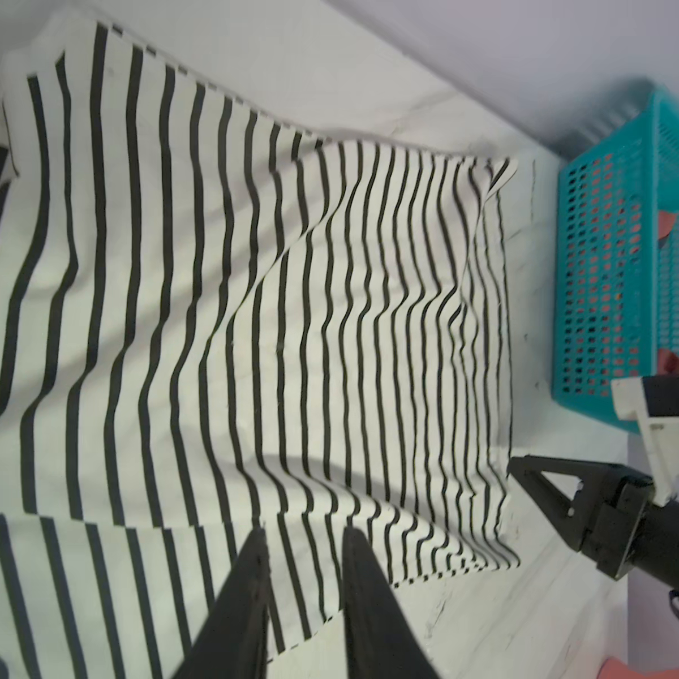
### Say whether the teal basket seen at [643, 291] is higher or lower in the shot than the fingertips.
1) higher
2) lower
1) higher

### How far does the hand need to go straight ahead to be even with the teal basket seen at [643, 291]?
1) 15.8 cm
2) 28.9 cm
2) 28.9 cm

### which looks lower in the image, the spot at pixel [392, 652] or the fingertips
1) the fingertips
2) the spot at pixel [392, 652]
2) the spot at pixel [392, 652]

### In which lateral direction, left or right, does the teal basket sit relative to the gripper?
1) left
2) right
2) right

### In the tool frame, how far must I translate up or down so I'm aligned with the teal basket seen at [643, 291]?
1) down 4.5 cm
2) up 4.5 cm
1) down 4.5 cm

